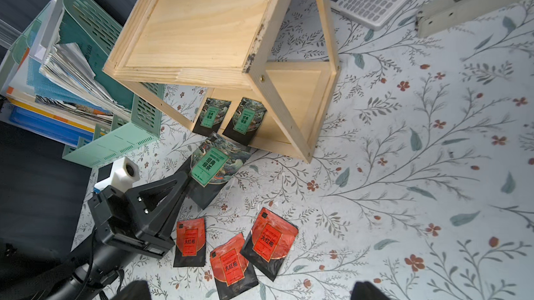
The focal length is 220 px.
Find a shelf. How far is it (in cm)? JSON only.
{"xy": [193, 36], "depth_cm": 28.9}
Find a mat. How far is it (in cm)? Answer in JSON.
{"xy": [420, 179], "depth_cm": 30.1}
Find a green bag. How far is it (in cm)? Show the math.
Position in the image: (212, 167)
Endpoints: (187, 193), (232, 142)
Apparent size = √((232 − 187)² + (193 − 142)²) = 68 px
True size ≈ 8.6 cm
Depth = focal length × true size / apparent size = 220 × 8.6 / 68 = 27.8 cm
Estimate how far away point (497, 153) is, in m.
0.272
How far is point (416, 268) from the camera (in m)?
0.275
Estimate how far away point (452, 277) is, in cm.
25.7
